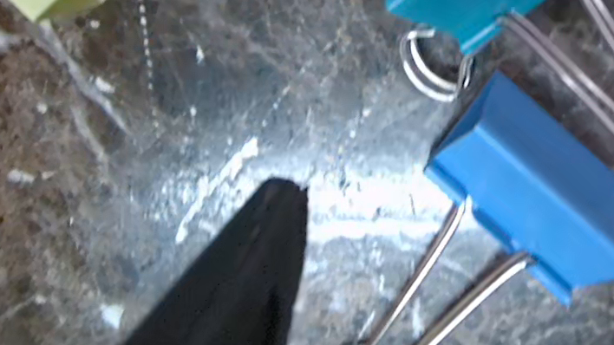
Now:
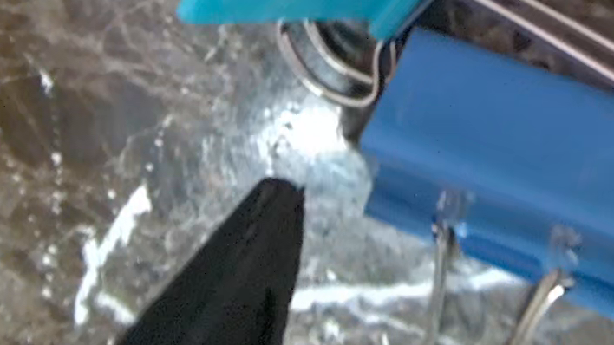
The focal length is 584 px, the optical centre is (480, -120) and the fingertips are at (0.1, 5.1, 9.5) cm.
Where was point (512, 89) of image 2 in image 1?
[537, 126]
